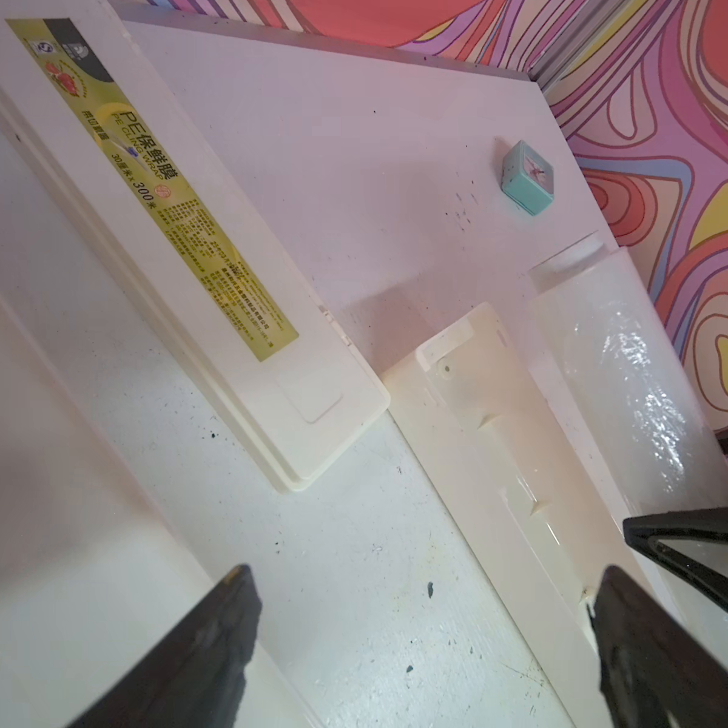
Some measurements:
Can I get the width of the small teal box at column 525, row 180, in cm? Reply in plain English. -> The small teal box at column 525, row 180 is approximately 7.3 centimeters in width.
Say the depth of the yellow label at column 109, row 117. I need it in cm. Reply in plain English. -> From the lens, the yellow label at column 109, row 117 is about 24.6 centimeters away.
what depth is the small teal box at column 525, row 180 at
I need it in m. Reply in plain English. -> Relative to the camera, the small teal box at column 525, row 180 sits at a depth of 0.466 meters.
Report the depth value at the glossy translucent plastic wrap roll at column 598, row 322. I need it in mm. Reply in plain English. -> The distance between the lens and the glossy translucent plastic wrap roll at column 598, row 322 is 211 millimeters.
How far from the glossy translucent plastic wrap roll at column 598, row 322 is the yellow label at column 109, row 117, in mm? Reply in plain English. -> The yellow label at column 109, row 117 and the glossy translucent plastic wrap roll at column 598, row 322 are 307 millimeters apart.
